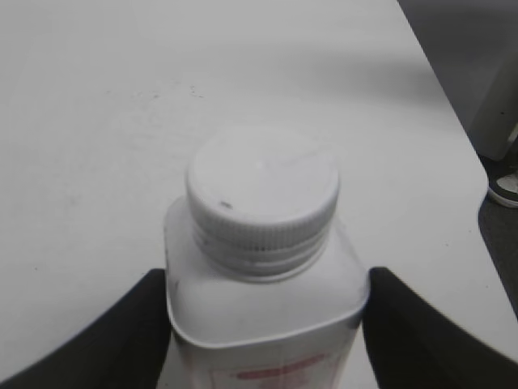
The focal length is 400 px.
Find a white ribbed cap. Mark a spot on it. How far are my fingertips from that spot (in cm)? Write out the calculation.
Where the fingertips would meet: at (268, 298), depth ≈ 12.0 cm
White ribbed cap: at (263, 185), depth ≈ 9.6 cm
Forward = object depth - fingertip depth = 9.6 - 12.0 = -2.4 cm
Right of the fingertips ≈ -0.2 cm
Down from the fingertips ≈ -3.4 cm
Straight-line distance = sqrt(forward^2 + right^2 + down^2) = sqrt((-2.4)^2 + (-0.2)^2 + (-3.4)^2) = 4.2 cm
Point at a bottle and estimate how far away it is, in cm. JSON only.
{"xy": [269, 281], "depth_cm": 9.8}
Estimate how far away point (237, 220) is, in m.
0.09
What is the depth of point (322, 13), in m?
0.48
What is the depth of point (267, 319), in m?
0.10
